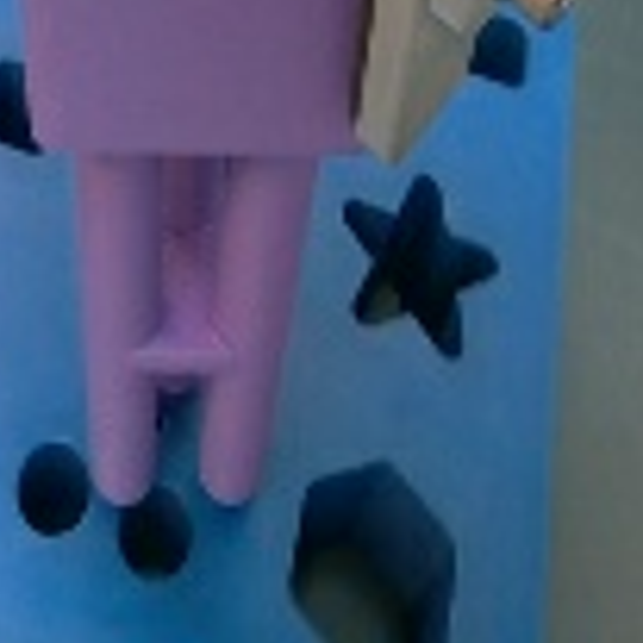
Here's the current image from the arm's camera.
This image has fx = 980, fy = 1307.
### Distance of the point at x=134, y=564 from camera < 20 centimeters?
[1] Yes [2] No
2

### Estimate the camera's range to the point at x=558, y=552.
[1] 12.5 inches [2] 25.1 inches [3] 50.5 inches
1

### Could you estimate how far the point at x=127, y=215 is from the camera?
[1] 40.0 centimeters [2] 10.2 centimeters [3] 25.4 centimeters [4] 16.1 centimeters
4

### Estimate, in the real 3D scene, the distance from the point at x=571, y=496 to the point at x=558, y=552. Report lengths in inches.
0.6 inches

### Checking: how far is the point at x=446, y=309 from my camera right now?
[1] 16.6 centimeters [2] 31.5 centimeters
2

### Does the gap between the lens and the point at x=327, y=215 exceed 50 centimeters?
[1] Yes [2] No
2

